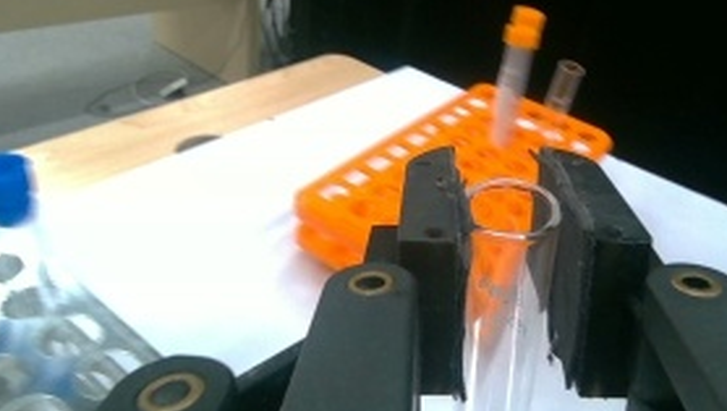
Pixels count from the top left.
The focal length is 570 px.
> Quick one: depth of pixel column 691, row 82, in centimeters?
approx. 93.8 centimeters
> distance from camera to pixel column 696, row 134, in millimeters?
approx. 959 millimeters
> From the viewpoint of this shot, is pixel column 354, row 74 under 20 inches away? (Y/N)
N
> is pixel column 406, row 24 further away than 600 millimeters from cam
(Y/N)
Y
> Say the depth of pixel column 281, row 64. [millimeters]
approx. 1962 millimeters
